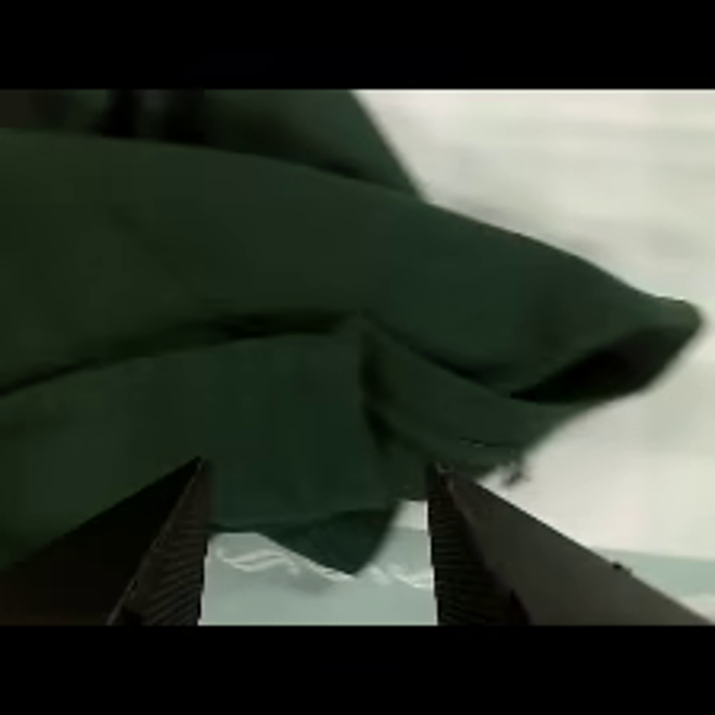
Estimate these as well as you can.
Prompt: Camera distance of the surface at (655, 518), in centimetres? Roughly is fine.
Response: ~31 centimetres.

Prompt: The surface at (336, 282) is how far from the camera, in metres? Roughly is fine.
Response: ~0.28 metres.

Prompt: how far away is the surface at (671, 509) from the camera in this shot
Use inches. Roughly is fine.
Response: ~12 inches.

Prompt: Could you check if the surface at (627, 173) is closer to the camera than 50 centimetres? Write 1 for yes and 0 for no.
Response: 1

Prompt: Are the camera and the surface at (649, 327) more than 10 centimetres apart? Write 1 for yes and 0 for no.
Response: 1

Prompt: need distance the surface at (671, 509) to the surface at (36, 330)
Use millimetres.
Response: ~261 millimetres.

